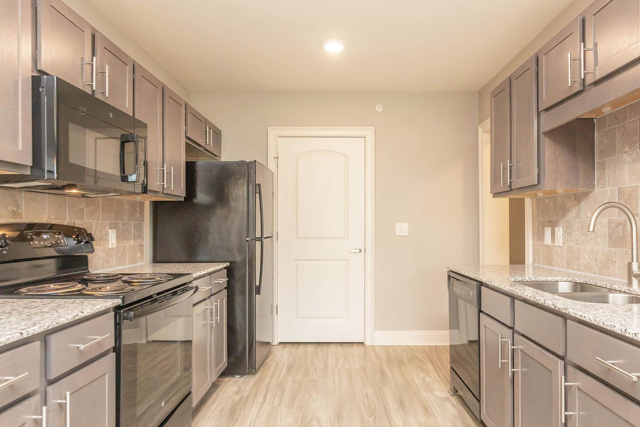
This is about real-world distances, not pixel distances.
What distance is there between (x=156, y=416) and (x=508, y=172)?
7.93 ft

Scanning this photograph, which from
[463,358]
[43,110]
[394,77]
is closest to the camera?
[43,110]

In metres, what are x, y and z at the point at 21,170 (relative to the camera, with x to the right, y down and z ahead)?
(-1.10, -0.16, 1.50)

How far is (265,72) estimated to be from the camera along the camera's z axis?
3.51 metres

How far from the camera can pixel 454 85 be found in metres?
3.78

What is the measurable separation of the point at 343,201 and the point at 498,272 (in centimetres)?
181

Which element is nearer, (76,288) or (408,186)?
(76,288)

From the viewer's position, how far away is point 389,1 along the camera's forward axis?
2.37 metres

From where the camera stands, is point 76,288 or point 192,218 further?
point 192,218

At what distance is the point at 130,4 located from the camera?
97.5 inches

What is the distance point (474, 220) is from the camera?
3.86 metres

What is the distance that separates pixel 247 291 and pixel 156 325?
49.4 inches

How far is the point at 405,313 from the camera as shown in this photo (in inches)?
152

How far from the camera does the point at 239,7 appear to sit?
2478mm

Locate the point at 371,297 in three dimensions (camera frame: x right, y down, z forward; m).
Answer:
(0.52, 0.83, 3.86)

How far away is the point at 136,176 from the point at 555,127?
2.24 meters

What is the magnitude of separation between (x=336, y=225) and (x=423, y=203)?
0.89 meters

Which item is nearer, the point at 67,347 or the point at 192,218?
the point at 67,347

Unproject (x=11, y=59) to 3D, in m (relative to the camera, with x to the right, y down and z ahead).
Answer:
(-1.09, -0.54, 1.46)

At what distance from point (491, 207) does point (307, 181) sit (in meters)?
1.83

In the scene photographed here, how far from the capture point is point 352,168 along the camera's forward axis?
395 cm

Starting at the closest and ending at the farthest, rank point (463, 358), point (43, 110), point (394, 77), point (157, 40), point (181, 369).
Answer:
point (43, 110) < point (181, 369) < point (463, 358) < point (157, 40) < point (394, 77)

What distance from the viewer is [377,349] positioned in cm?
374
